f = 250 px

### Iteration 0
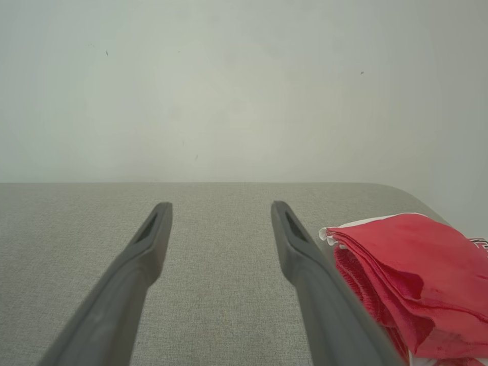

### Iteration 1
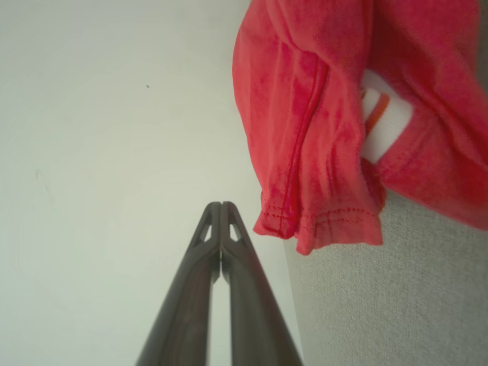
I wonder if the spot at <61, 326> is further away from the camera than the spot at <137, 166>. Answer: yep
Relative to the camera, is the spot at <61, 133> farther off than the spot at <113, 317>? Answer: nope
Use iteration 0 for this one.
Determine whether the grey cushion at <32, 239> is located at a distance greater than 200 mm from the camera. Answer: yep
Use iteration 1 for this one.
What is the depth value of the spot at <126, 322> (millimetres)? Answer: ~665 mm
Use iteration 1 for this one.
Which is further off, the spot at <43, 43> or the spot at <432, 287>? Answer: the spot at <43, 43>
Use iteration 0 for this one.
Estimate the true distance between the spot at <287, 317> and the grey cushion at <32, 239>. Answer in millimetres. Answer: ~328 mm
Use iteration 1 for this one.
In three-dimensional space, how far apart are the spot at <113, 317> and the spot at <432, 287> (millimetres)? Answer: ~738 mm
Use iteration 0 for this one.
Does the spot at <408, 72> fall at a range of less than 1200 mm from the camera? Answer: yep
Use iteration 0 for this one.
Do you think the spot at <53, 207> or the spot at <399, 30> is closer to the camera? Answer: the spot at <53, 207>
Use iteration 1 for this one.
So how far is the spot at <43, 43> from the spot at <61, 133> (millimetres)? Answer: ~182 mm
